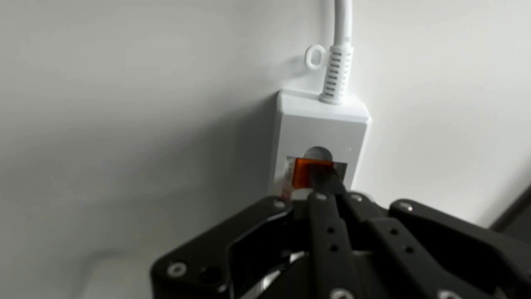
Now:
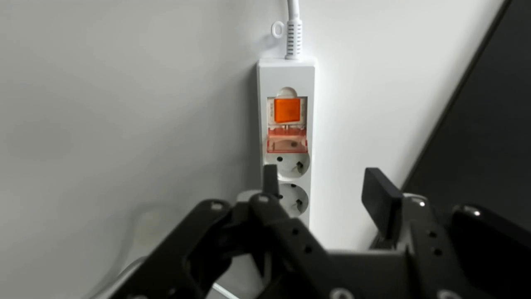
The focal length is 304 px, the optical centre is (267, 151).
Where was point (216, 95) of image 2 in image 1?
[212, 129]
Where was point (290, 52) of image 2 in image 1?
[329, 93]
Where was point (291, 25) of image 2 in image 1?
[337, 54]
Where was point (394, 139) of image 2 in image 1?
hidden
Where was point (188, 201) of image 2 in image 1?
hidden
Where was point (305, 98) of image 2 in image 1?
[343, 164]
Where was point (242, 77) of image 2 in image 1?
[252, 110]
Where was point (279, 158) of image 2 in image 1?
hidden
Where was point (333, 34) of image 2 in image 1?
[393, 69]
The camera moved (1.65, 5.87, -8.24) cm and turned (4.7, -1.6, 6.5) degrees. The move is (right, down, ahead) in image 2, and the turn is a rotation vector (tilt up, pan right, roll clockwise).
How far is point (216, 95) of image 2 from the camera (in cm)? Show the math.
Match in image 1: (212, 129)
Lens distortion: small
Corrected for the turn = (212, 129) rotated by (-4.7, 1.6, -6.5) degrees = (220, 160)
Shift in y = 160 − 95 = 65 px
Pixels from centre = 160 − 151 = 9 px
Depth = (focal length × move down − pixels from centre × move ahead) / shift = (304 × 5.87 − 9 × (-8.24)) / 65 = (1784.48 − (-74.16)) / 65 = 1858.64 / 65 = 28.6 cm
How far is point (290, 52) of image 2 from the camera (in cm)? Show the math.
Match in image 1: (329, 93)
Lens distortion: small
Corrected for the turn = (329, 93) rotated by (-4.7, 1.6, -6.5) degrees = (331, 111)
Shift in y = 111 − 52 = 59 px
Pixels from centre = 111 − 151 = -40 px
Depth = (focal length × move down − pixels from centre × move ahead) / shift = (304 × 5.87 − (-40) × (-8.24)) / 59 = (1784.48 − 329.6) / 59 = 1454.88 / 59 = 24.7 cm
